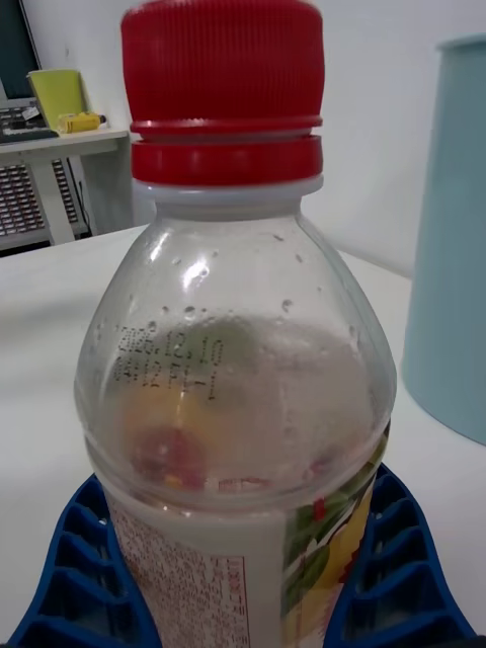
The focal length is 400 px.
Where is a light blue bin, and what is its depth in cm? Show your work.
Pixel: (444, 360)
Edges: (443, 46), (443, 422)
Size in pixels = 422 − 46 = 376 px
Real size ≈ 22.3 cm
Distance = focal length × real size / size in pixels = 400 × 22.3 / 376 = 23.7 cm
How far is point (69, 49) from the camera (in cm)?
173.8
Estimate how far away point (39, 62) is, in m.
2.58
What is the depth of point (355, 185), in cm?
51.7
